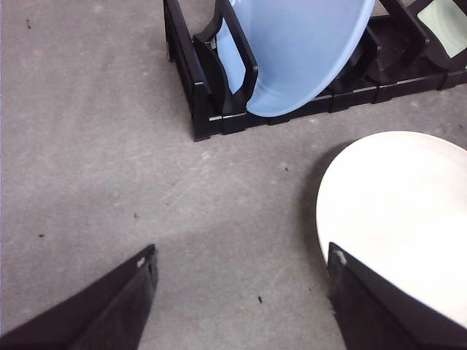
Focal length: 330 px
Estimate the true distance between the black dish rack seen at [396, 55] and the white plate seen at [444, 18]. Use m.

0.078 meters

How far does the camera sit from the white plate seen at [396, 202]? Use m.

0.322 meters

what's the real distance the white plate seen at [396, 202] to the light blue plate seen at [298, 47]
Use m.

0.173 meters

